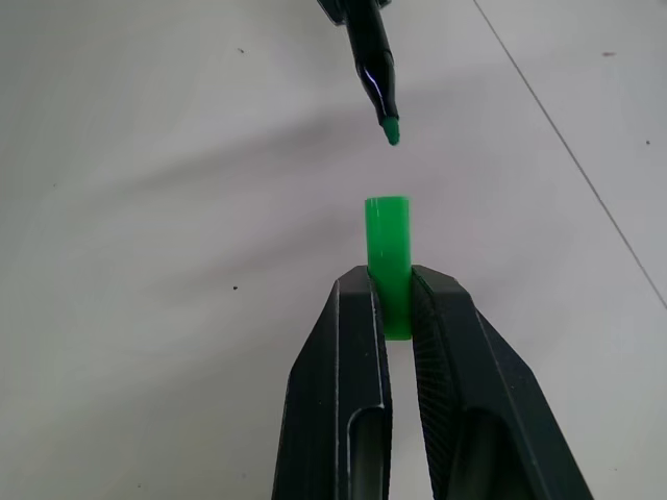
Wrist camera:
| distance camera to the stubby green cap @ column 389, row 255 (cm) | 9 |
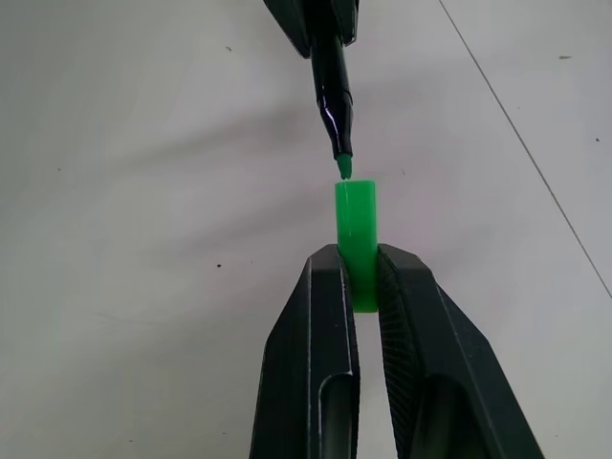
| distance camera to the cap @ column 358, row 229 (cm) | 9 |
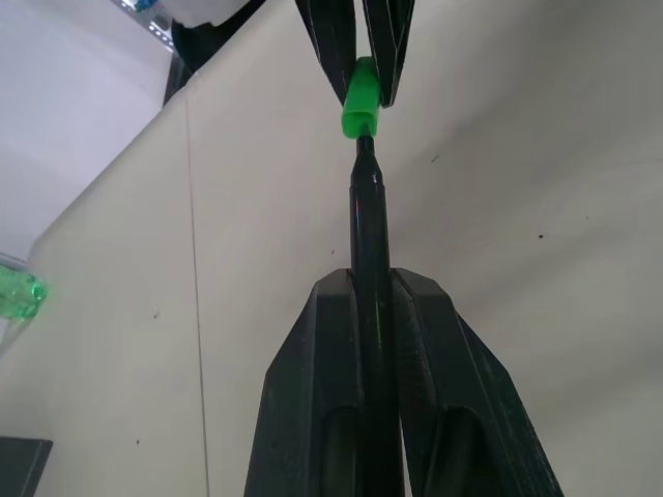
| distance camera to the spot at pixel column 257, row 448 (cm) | 6 |
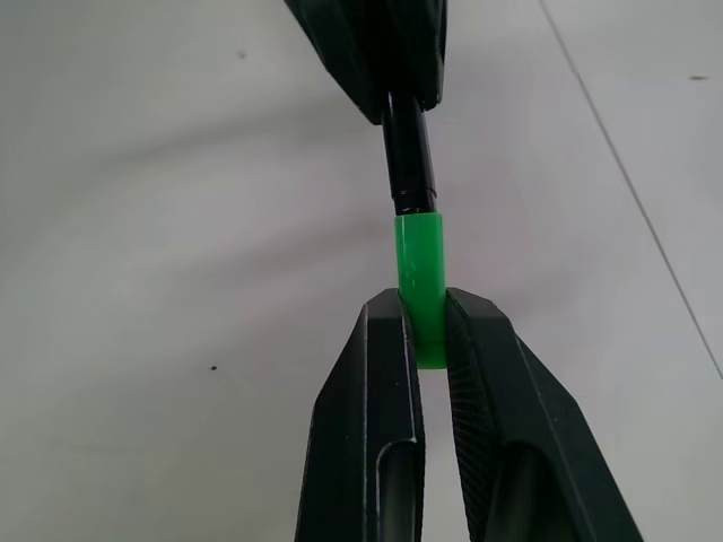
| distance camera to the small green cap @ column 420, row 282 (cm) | 9 |
